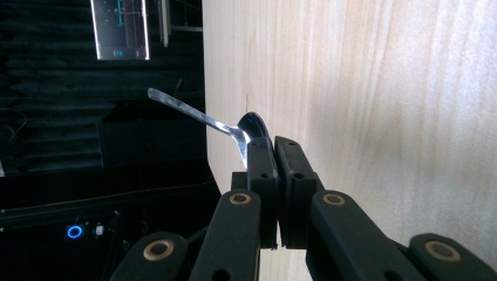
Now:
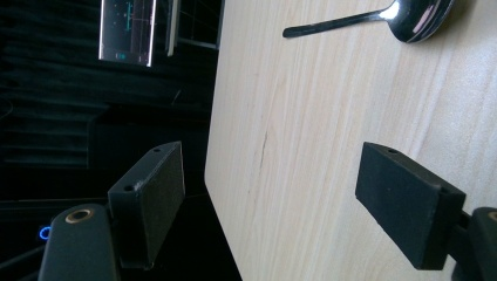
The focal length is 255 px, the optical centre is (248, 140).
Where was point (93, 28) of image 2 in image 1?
[87, 29]
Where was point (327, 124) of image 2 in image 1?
[295, 66]
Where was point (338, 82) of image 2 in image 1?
[299, 14]
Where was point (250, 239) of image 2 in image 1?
hidden
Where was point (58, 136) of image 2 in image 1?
[72, 141]
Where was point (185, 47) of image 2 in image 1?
[180, 34]
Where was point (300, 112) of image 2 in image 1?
[271, 62]
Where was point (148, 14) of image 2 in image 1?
[138, 6]
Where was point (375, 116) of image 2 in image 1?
[336, 38]
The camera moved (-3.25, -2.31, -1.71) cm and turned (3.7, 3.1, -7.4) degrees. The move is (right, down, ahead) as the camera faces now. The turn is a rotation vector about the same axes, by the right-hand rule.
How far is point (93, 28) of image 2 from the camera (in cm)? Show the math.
Match in image 1: (87, 29)
Lens distortion: small
Corrected for the turn = (87, 29) rotated by (-3.7, -3.1, 7.4) degrees = (87, 24)
Disparity in x = 87 - 93 = -6 px, too small to triangulate
Depth ≈ 193.5 cm
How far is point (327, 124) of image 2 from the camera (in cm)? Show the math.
Match in image 1: (295, 66)
Lens distortion: small
Corrected for the turn = (295, 66) rotated by (-3.7, -3.1, 7.4) degrees = (288, 90)
Disparity in x = 288 - 327 = -39 px
Pixels from centre = 288 - 248 = 40 px
Depth = (focal length × move right - pixels from centre × move ahead) / disparity = (255 × (-3.25) - 40 × (-1.71)) / (-39) = (-828.75 - (-68.4)) / (-39) = -760.35 / (-39) = 19.5 cm
